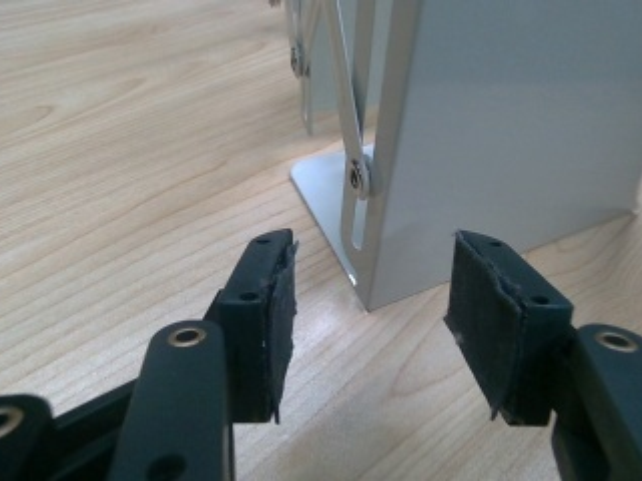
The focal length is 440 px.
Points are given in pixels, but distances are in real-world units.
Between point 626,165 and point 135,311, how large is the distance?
7.69 inches

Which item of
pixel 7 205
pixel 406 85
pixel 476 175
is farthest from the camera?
pixel 7 205

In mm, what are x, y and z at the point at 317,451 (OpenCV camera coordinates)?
(-1, 59, 122)

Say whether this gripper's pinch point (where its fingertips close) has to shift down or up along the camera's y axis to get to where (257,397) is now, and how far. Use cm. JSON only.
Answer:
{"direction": "down", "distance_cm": 1.9}

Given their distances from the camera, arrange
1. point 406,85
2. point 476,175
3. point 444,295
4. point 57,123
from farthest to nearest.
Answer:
point 57,123
point 444,295
point 476,175
point 406,85

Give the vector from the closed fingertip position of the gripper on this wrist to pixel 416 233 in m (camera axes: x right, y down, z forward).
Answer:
(0.018, -0.010, 0.026)

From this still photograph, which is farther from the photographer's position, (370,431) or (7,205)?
(7,205)

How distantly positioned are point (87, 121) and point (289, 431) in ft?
0.61

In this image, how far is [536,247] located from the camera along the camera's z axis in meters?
0.18

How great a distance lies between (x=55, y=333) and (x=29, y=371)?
1.4 cm

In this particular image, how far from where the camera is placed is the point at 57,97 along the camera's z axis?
0.775 ft

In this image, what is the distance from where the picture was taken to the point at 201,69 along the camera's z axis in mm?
264

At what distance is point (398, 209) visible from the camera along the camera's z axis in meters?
0.13

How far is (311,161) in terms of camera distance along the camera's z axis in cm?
20.8

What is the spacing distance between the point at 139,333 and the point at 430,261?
101 mm

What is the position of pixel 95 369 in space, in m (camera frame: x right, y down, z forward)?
(-0.070, 0.040, 0.136)

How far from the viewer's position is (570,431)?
0.06 m

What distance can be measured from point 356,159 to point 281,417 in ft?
0.26

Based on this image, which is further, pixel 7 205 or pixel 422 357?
pixel 7 205

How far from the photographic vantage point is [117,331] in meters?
0.14

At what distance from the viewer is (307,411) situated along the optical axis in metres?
0.13

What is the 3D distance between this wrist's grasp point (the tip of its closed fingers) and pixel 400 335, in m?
0.04

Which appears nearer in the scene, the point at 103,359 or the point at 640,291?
the point at 103,359

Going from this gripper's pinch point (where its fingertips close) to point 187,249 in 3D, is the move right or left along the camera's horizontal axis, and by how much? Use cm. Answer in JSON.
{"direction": "left", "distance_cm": 6.4}

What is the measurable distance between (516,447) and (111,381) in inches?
4.80

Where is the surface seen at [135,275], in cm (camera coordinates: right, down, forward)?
(-6.7, 1.3, 16.0)

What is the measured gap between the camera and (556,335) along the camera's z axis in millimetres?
63
